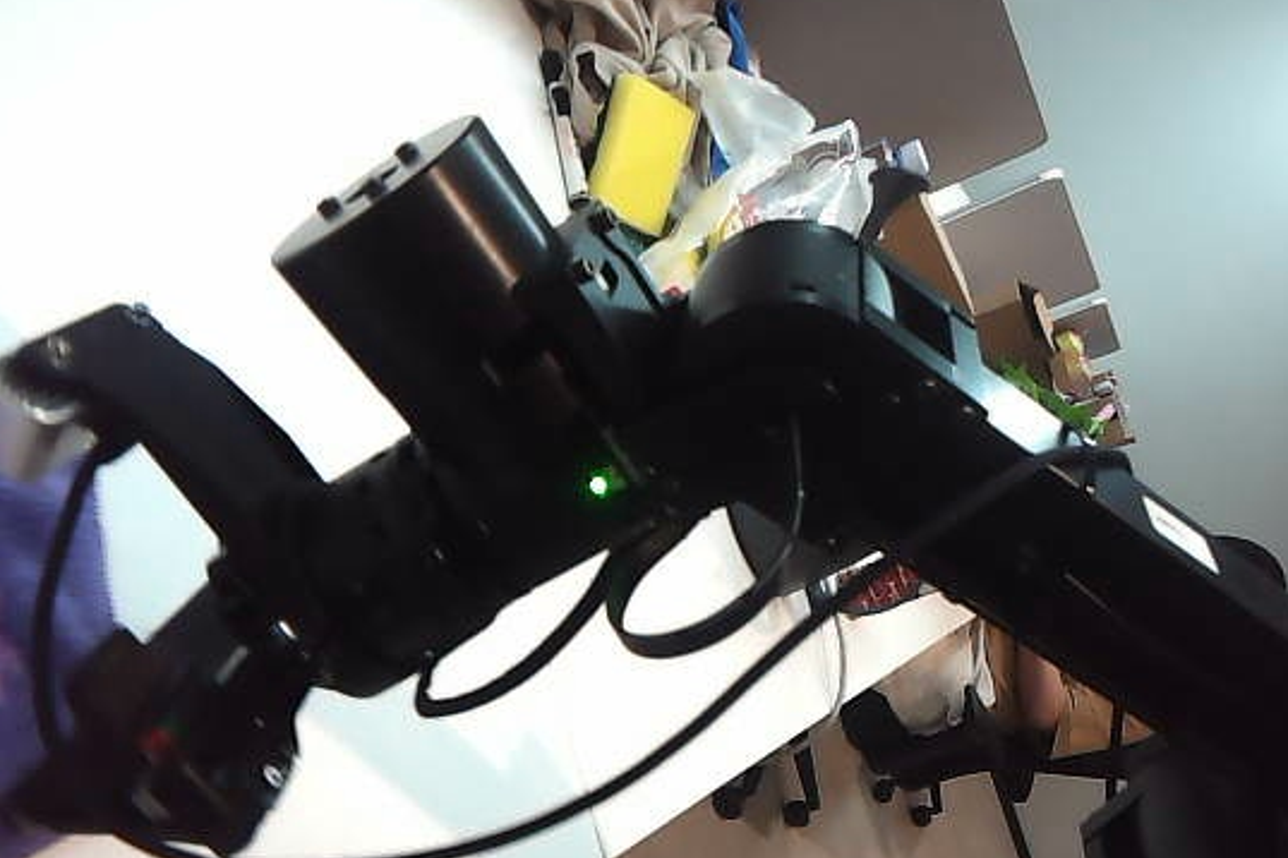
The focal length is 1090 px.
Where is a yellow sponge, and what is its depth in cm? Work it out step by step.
Position in the image: (648, 130)
Endpoints: (600, 143), (682, 164)
Span in pixels = √((682 - 600)² + (164 - 143)²) = 85 px
Real span ≈ 7.0 cm
Depth = focal length × real span / span in pixels = 1090 × 7.0 / 85 = 89.8 cm
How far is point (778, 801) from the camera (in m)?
2.853
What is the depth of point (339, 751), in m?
0.455
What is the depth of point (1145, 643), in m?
0.281
